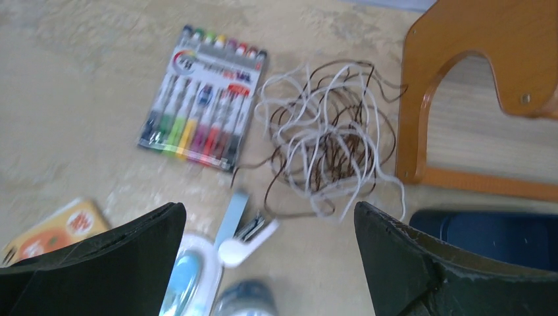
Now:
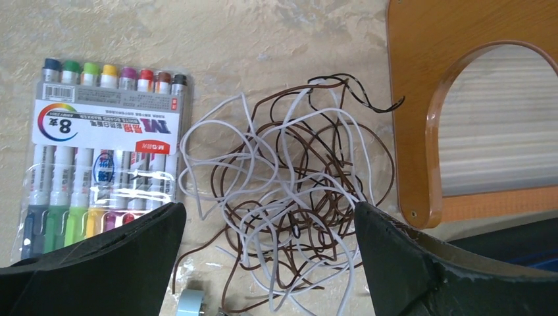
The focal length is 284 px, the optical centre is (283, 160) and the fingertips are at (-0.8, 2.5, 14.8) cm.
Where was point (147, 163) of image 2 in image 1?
[231, 99]
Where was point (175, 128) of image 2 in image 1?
[255, 81]
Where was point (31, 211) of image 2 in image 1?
[153, 114]
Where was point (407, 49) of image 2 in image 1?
[415, 60]
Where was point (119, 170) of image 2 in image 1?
[213, 99]
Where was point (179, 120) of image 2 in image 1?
[258, 77]
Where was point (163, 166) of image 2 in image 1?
[241, 103]
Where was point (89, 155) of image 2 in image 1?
[197, 86]
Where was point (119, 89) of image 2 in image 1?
[225, 50]
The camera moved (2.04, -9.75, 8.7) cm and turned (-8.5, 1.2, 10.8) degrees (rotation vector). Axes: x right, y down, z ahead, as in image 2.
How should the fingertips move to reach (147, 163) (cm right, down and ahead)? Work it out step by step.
Match in image 1: (231, 99)
Lens distortion: small
With the camera's turn undone = (231, 99) rotated by (8.5, -1.2, -10.8) degrees = (207, 65)
Parallax in y = 65 - 163 = -98 px
Pixels from centre = 65 - 160 = -95 px
Depth = (focal length * move down - pixels from centre * move ahead) / parallax = (284 * (-9.75) - (-95) * 8.7) / (-98) = (-2769 - (-826.5)) / (-98) = -1942.5 / (-98) = 19.8 cm
Right of the camera = (x - centre x) * depth / focal length = (147 - 283) * 19.8 / 284 = -9.5 cm
Down from the camera = (y - centre y) * depth / focal length = (163 - 160) * 19.8 / 284 = 0.2 cm
From the fingertips = (right, down, depth) - fingertips = (-9.5, 0.2, 19.8) - (-0.8, 2.5, 14.8) = (-8.7, -2.3, 5.0) cm
Between the fingers? no
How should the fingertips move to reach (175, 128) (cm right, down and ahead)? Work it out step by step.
Match in image 1: (255, 81)
Lens distortion: small
With the camera's turn undone = (255, 81) rotated by (8.5, -1.2, -10.8) degrees = (228, 41)
Parallax in y = 41 - 128 = -87 px
Pixels from centre = 41 - 160 = -119 px
Depth = (focal length * move down - pixels from centre * move ahead) / parallax = (284 * (-9.75) - (-119) * 8.7) / (-87) = (-2769 - (-1035.3)) / (-87) = -1733.7 / (-87) = 19.9 cm
Right of the camera = (x - centre x) * depth / focal length = (175 - 283) * 19.9 / 284 = -7.6 cm
Down from the camera = (y - centre y) * depth / focal length = (128 - 160) * 19.9 / 284 = -2.2 cm
From the fingertips = (right, down, depth) - fingertips = (-7.6, -2.2, 19.9) - (-0.8, 2.5, 14.8) = (-6.8, -4.7, 5.1) cm
Between the fingers? no
